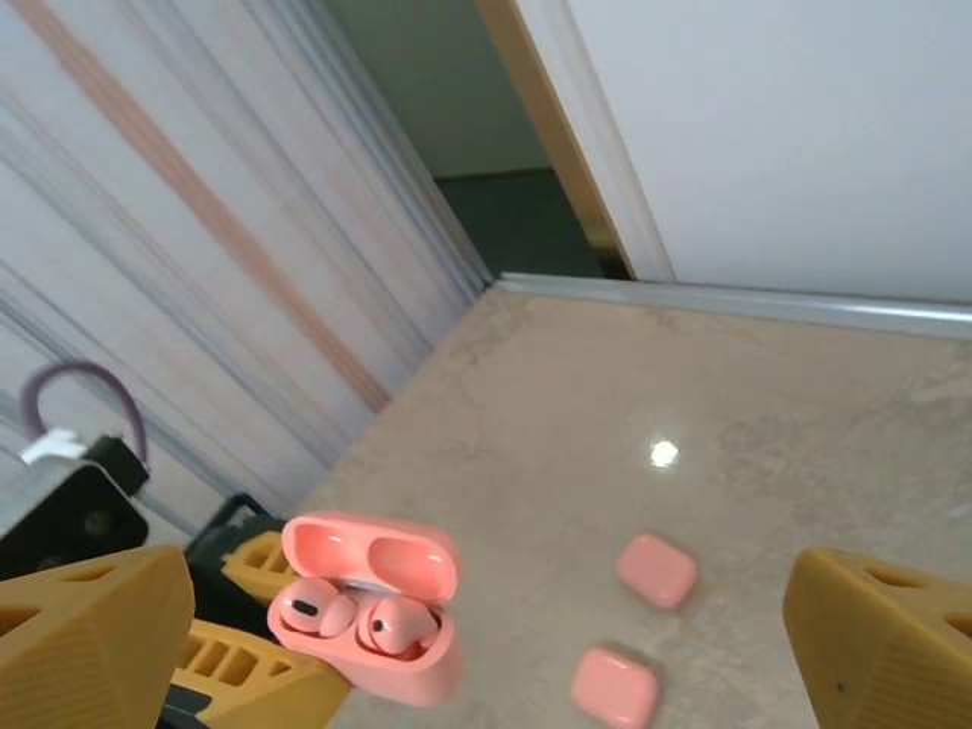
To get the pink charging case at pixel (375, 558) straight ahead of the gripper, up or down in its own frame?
Down.
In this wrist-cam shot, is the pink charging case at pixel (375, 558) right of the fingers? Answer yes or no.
No.
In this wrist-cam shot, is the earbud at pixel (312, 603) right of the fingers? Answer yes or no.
No.
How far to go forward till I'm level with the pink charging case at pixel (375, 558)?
0.060 meters.
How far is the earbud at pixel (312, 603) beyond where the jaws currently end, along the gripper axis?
0.055 meters.
